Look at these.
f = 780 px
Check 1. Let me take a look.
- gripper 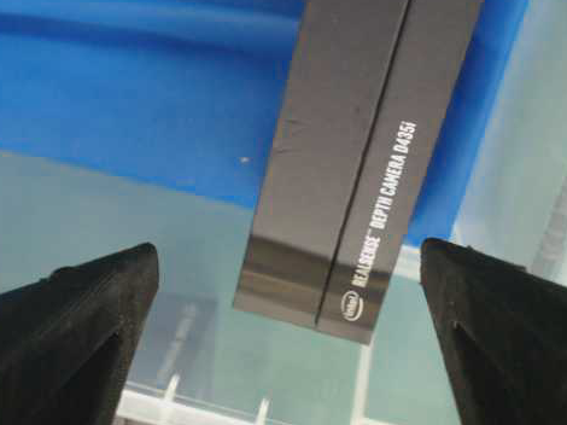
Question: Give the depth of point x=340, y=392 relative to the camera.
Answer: 27 centimetres

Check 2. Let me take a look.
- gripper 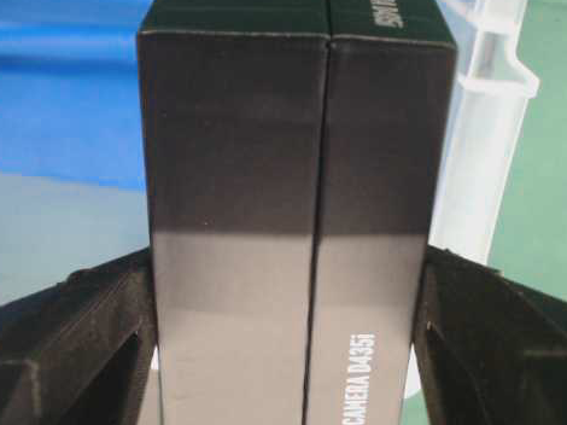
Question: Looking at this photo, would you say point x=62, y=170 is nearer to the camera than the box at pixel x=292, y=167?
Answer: no

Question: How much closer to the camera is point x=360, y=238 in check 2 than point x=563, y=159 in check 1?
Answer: 10 centimetres

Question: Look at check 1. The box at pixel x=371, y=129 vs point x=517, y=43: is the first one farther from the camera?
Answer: no

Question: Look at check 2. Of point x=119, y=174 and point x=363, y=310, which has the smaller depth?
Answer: point x=363, y=310

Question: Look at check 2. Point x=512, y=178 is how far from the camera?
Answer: 45 centimetres

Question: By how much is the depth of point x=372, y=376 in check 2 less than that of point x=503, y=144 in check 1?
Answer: 15 centimetres

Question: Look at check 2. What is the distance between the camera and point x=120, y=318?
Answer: 13 centimetres

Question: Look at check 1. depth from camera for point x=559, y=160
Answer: 24 centimetres

